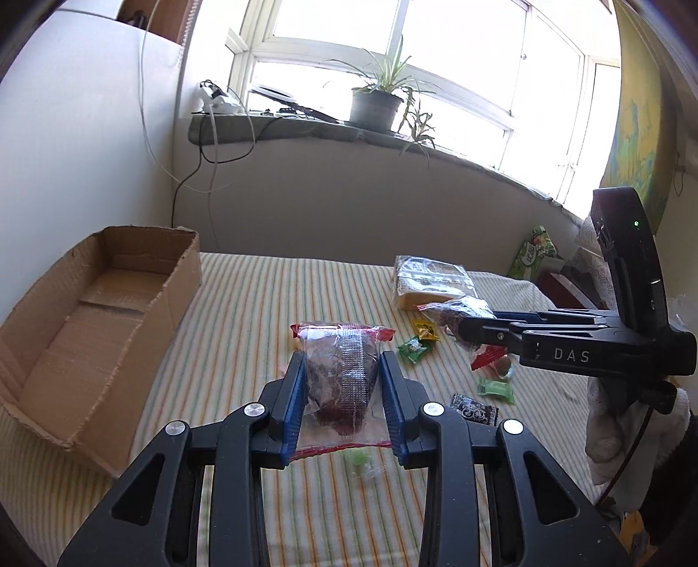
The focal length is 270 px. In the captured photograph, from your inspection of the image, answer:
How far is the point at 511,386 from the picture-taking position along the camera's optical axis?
0.245m

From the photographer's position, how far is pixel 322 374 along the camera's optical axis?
0.338 ft

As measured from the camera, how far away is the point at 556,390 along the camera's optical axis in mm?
241

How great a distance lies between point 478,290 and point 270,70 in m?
1.367

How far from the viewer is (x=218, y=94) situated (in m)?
0.511

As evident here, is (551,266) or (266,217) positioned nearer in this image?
(266,217)

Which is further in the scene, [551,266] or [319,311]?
[551,266]

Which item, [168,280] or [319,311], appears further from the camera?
[319,311]

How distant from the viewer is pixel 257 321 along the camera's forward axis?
26.4 centimetres

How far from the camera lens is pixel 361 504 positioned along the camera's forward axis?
13.7cm

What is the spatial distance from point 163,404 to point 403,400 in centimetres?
18.8

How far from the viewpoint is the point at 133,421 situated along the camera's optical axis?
0.131 metres

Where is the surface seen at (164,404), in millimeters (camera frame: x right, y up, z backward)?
(-141, -90, -162)

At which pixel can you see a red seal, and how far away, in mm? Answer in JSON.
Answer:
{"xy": [340, 371], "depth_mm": 103}

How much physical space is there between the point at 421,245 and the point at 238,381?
27.50 inches

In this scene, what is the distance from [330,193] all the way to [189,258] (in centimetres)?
47.7

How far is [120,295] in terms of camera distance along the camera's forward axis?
0.232m

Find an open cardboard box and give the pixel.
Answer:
(96, 314)

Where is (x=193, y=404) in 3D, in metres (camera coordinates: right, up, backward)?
(-0.117, -0.089, -0.172)
